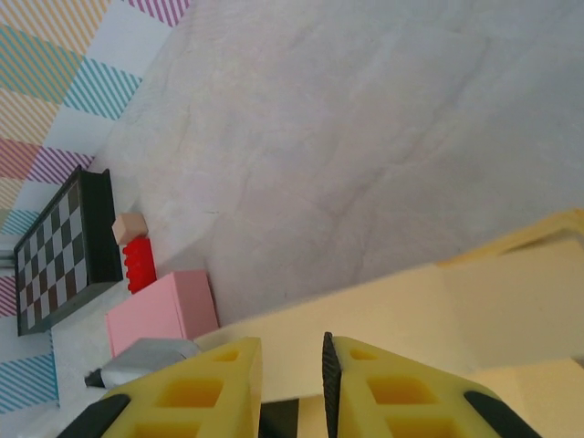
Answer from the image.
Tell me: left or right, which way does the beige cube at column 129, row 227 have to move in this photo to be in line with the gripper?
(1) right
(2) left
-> 1
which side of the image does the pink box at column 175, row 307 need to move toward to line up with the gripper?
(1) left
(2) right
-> 2
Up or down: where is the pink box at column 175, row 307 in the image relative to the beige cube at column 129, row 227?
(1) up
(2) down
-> 2
